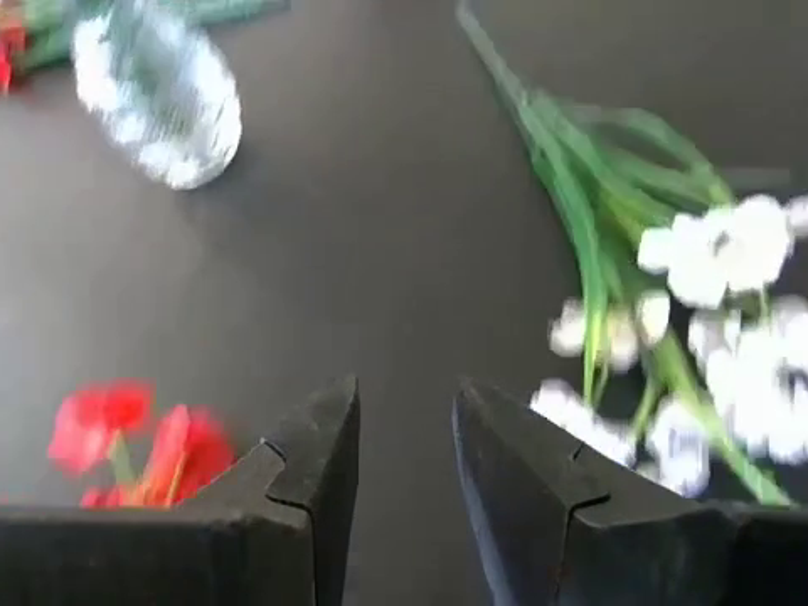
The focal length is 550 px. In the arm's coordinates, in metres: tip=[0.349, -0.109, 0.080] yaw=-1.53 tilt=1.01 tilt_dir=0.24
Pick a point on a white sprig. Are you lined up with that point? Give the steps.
White sprig: pixel (731, 337)
Spot straight below the gripper: (470, 515)
Offset right in the picture: about 0.091 m
Offset up in the picture: about 0.046 m
Picture right, in the arm's axes = (cos(yaw), sin(yaw)) = (cos(-1.53), sin(-1.53)) = (0.041, -0.999)
Picture up, in the arm's axes = (-sin(yaw), cos(yaw)) = (0.999, 0.041)
Move = offset right * picture right + offset up * picture up = 0.091 * (0.041, -0.999) + 0.046 * (0.999, 0.041) = (0.050, -0.089) m
New position = tip + move = (0.349, -0.109) + (0.050, -0.089) = (0.399, -0.198) m
Length of the move = sqrt(0.050^2 + (-0.089)^2) = 0.102 m
Lined up (within 0.02 m)? 0.102 >= 0.02, so no
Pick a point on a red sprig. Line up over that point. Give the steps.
Red sprig: pixel (174, 458)
Spot straight below the gripper: (470, 515)
Offset right in the picture: about -0.103 m
Offset up in the picture: about 0.023 m
Picture right, in the arm's axes = (cos(yaw), sin(yaw)) = (cos(-1.53), sin(-1.53)) = (0.041, -0.999)
Picture up, in the arm's axes = (-sin(yaw), cos(yaw)) = (0.999, 0.041)
Move = offset right * picture right + offset up * picture up = -0.103 * (0.041, -0.999) + 0.023 * (0.999, 0.041) = (0.019, 0.104) m
New position = tip + move = (0.349, -0.109) + (0.019, 0.104) = (0.368, -0.005) m
Length of the move = sqrt(0.019^2 + 0.104^2) = 0.106 m
Lined up to begin with (within 0.02 m)? 0.106 >= 0.02, so no
